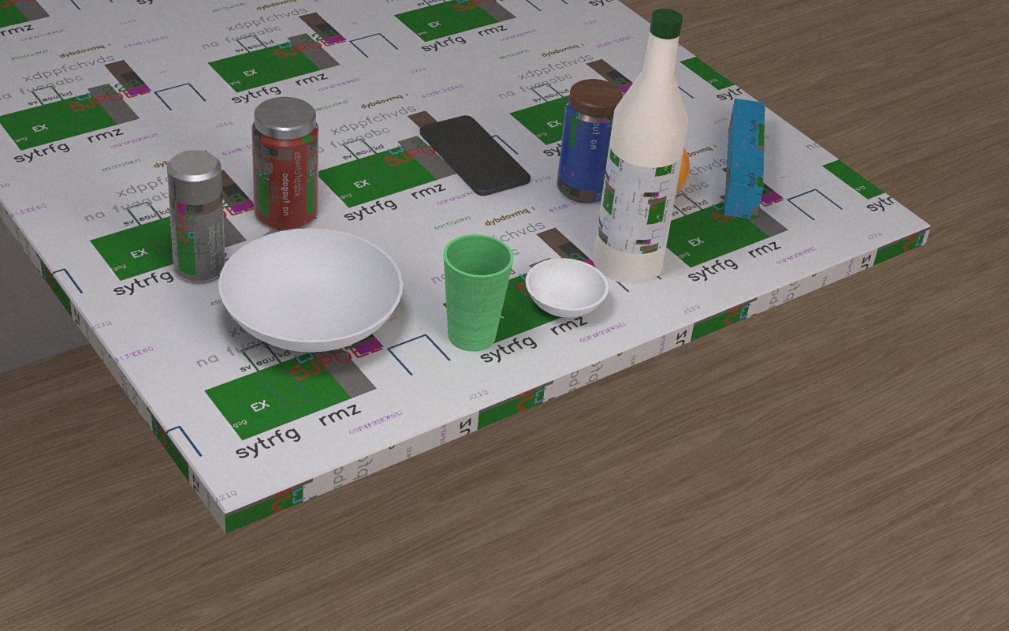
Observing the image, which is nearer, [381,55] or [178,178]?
[178,178]

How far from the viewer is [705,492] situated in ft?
7.98

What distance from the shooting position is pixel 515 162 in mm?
1844

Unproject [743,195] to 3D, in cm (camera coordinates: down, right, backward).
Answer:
(-13.6, 27.0, -178.9)

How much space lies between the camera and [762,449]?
251.7 cm

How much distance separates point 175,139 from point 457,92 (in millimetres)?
355

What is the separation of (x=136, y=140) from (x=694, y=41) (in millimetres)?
1925

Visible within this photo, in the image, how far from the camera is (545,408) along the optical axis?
2.55m

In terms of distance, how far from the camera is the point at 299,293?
1.64 m

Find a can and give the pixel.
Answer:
(196,215)

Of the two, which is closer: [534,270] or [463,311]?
[463,311]

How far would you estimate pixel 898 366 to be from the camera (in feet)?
8.87

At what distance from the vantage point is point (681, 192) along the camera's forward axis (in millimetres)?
1838

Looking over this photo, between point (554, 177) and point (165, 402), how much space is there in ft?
1.85

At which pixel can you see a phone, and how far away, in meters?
(474, 155), 1.849 meters

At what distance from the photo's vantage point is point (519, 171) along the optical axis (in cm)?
183.1

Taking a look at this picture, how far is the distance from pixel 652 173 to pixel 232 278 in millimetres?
438

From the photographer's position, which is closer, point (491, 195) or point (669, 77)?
point (669, 77)

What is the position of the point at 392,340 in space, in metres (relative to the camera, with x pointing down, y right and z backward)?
(0.025, -0.113, -1.596)
